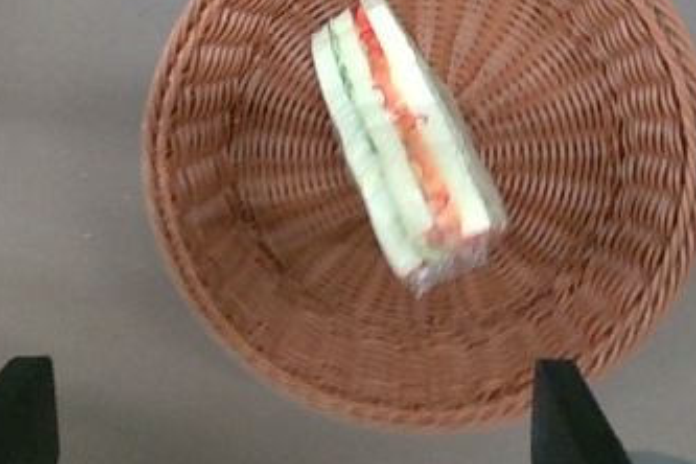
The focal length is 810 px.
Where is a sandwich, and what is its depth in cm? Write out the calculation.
Location: (404, 147)
Endpoints: (347, 165), (454, 112)
Span in pixels = √((454 − 347)² + (165 − 112)²) = 119 px
Physical span ≈ 5.6 cm
Depth = focal length × physical span / span in pixels = 810 × 5.6 / 119 = 38.1 cm
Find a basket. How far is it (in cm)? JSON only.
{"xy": [588, 38], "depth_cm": 44.3}
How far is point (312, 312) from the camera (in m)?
0.470
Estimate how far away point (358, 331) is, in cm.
47.0
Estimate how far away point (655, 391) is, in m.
0.486
